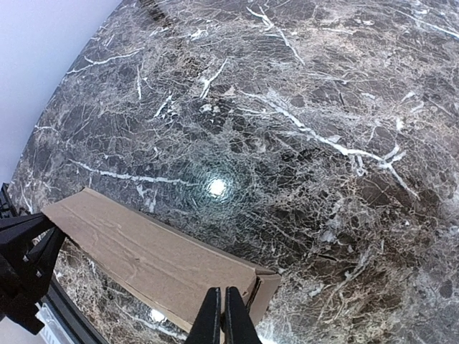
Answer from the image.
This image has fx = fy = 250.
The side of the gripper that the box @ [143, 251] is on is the left.
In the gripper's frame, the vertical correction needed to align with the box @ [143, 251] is 0.02 meters down.
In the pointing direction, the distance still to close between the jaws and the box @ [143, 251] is 0.05 meters.
